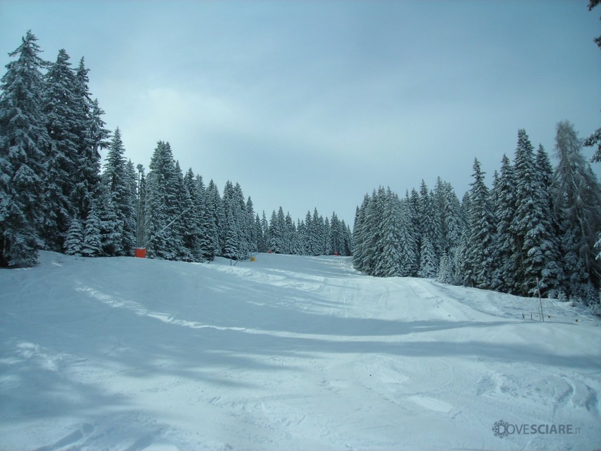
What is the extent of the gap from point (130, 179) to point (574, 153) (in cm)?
5209

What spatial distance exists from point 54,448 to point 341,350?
7691 mm

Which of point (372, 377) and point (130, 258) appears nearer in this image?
point (372, 377)

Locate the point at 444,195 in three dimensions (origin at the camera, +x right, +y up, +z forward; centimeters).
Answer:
(2432, 500, 5209)

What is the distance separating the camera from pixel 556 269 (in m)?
23.5

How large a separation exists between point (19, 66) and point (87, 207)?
973 cm

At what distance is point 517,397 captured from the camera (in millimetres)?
6730

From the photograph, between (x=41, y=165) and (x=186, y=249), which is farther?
(x=186, y=249)

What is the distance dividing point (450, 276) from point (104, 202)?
37.0 metres

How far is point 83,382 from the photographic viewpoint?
23.2 feet

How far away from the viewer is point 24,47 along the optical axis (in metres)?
19.1

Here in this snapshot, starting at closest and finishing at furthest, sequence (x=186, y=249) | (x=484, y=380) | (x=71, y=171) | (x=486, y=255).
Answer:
1. (x=484, y=380)
2. (x=71, y=171)
3. (x=486, y=255)
4. (x=186, y=249)

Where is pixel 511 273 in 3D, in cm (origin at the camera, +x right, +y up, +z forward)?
(1850, -419, 2706)

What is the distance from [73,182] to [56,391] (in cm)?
2215

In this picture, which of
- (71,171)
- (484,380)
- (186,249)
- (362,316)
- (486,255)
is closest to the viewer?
(484,380)

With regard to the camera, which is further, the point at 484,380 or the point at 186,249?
the point at 186,249

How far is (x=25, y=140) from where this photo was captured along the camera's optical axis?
18375 mm

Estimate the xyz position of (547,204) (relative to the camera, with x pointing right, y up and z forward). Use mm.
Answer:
(20602, 1784, 25703)

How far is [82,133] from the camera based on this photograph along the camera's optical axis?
24.7 meters

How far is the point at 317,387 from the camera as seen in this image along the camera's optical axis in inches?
285

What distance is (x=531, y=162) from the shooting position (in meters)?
26.0

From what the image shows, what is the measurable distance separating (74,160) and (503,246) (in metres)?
36.8

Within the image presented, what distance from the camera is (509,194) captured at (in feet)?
91.2
